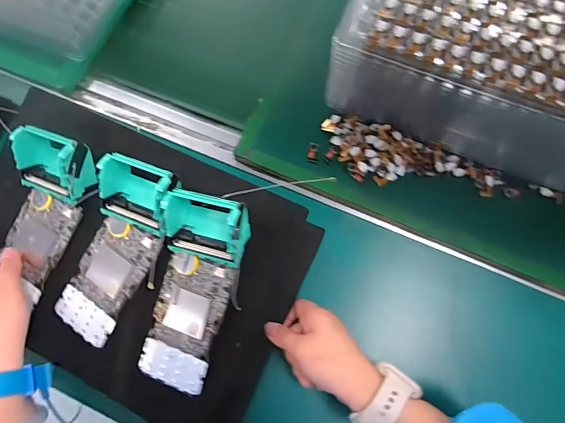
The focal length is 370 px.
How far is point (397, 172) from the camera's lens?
41.4 cm

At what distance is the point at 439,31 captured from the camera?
0.337m

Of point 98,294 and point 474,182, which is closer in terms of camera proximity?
point 98,294

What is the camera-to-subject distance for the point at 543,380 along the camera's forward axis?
46.2 cm

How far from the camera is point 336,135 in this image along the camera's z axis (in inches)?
16.82

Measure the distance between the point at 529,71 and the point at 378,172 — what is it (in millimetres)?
161

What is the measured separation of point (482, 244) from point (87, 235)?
41.8 cm

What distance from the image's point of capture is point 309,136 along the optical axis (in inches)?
16.98

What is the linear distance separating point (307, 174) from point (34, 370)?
32.8 centimetres

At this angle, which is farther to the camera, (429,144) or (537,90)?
(429,144)

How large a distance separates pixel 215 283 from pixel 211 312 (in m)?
0.027

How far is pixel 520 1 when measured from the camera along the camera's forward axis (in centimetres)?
34.0

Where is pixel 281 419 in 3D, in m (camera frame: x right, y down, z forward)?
(-0.001, 0.210, 0.373)

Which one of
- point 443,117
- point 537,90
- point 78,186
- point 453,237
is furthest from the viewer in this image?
point 443,117

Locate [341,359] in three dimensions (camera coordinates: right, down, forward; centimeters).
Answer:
(5.0, 12.6, 31.5)

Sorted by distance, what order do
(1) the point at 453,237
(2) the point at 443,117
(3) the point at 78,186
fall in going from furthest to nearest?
1. (2) the point at 443,117
2. (1) the point at 453,237
3. (3) the point at 78,186

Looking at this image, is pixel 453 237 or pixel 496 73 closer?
pixel 496 73

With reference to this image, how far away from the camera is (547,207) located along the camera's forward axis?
403 mm

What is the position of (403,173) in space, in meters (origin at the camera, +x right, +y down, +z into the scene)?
(0.135, -0.042, 0.415)

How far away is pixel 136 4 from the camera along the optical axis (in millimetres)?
526

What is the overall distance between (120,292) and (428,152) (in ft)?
1.169

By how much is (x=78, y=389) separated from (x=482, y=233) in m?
0.451

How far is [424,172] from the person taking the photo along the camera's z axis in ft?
1.356
